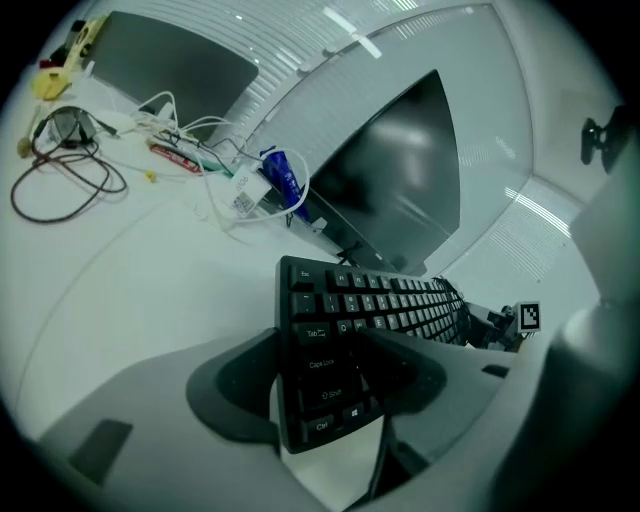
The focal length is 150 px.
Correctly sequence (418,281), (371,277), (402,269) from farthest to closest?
(402,269) → (418,281) → (371,277)

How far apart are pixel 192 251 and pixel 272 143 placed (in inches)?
15.08

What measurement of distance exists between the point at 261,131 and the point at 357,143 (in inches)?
11.95

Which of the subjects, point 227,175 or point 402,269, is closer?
point 227,175

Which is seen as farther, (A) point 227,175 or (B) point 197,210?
(A) point 227,175

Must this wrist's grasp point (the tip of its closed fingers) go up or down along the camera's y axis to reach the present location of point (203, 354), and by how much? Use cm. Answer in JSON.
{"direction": "down", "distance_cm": 2.6}

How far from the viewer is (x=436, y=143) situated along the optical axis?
22.8 cm

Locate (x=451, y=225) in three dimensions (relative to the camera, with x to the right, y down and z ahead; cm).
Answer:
(52.0, -12.0, 48.0)

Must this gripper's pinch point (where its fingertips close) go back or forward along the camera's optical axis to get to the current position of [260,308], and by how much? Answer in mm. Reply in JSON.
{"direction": "forward", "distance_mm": 56}

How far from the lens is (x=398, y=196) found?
0.977 feet

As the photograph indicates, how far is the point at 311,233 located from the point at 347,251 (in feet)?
0.456

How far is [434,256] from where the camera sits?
0.778 m

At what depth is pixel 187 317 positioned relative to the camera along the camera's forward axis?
0.099 meters

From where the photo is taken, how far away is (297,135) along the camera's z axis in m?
0.358

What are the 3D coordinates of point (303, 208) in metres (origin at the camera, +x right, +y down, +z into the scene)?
(-0.041, -0.119, 0.368)

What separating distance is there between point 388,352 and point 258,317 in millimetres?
142

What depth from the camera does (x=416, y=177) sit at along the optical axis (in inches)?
10.88

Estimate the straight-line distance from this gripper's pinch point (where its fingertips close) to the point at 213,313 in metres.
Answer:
0.109

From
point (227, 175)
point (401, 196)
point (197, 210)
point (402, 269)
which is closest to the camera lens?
point (197, 210)

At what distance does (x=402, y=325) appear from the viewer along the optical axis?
0.107 metres

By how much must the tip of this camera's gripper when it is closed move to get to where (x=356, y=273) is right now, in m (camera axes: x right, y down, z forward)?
(0.020, -0.040, 0.002)

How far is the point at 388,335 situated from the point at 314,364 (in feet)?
0.144

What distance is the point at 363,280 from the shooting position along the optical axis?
11.2cm

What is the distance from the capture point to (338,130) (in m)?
0.365

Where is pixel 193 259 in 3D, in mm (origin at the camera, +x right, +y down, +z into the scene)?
(-135, 4, 134)

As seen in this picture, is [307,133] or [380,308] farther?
[307,133]

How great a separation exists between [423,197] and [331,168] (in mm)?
263
